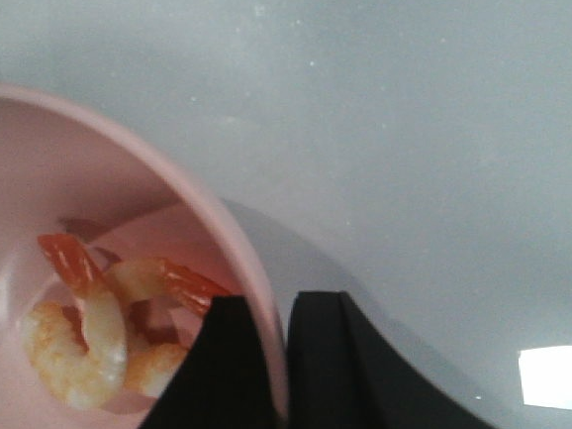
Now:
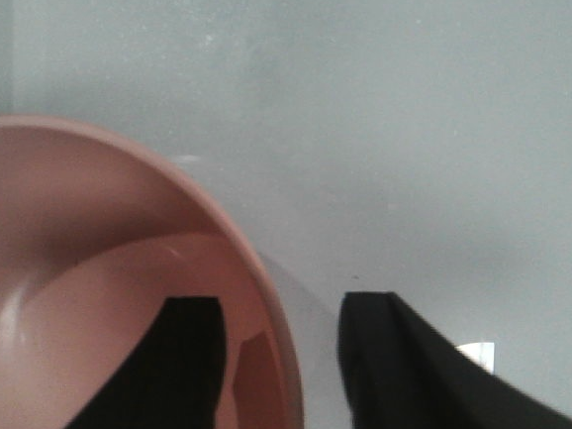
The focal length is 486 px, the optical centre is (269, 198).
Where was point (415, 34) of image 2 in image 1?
[419, 40]
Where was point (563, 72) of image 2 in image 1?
out of view
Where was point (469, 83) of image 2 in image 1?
[489, 96]
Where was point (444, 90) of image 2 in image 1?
[459, 107]
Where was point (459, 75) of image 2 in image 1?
[476, 87]
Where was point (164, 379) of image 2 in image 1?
on the gripper
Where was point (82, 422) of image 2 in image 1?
on the gripper
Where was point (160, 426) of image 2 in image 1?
on the gripper
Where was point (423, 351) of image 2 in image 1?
on the gripper
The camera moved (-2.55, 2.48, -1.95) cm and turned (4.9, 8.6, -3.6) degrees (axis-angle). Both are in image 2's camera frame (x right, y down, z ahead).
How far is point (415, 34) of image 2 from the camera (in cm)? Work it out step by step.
In image 1: (419, 40)
Lens distortion: small
Without the rotation = (419, 40) rotated by (-4.9, -8.6, 3.6) degrees = (347, 96)
Disparity in x = 347 − 415 = -68 px
Pixels from centre = 347 − 269 = 78 px
Depth = (focal length × move right − pixels from centre × move ahead) / disparity = (486 × (-2.55) − 78 × (-1.95)) / (-68) = (-1239.3 − (-152.1)) / (-68) = -1087.2 / (-68) = 16.0 cm
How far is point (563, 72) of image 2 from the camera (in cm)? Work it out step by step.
In image 1: out of view, so can't triangulate
Estimated depth ≈ 15.5 cm
